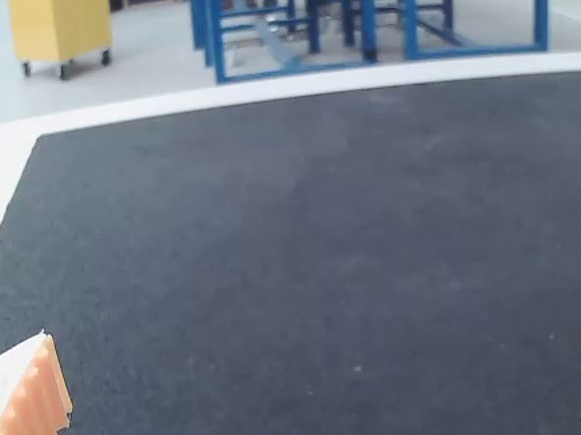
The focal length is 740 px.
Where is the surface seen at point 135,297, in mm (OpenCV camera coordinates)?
(-102, 52, 468)

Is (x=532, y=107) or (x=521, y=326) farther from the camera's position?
(x=532, y=107)

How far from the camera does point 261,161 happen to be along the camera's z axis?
0.627 m

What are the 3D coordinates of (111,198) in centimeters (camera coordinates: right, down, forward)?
(-14.9, -1.6, 59.4)

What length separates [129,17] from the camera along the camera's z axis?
3851mm

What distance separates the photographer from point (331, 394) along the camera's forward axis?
0.372m

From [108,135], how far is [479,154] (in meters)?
0.370

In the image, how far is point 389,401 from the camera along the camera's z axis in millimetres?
363

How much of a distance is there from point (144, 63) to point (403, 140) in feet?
8.381

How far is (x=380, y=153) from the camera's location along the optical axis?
23.95 inches

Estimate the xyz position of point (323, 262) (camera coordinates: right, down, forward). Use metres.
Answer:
(0.021, 0.029, 0.478)

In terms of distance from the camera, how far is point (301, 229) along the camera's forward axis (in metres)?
0.516

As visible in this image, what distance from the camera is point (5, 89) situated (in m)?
3.031

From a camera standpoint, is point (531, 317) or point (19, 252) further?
point (19, 252)

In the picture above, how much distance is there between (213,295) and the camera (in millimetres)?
459

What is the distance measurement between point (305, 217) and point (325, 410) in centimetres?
19.3

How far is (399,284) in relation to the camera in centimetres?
44.8

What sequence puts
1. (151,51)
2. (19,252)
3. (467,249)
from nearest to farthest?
(467,249)
(19,252)
(151,51)

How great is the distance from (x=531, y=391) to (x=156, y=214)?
1.052 ft

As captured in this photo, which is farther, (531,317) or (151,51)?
(151,51)

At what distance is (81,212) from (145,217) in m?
0.064

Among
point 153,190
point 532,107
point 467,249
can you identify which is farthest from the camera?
point 532,107

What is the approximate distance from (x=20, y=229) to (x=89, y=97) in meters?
2.292
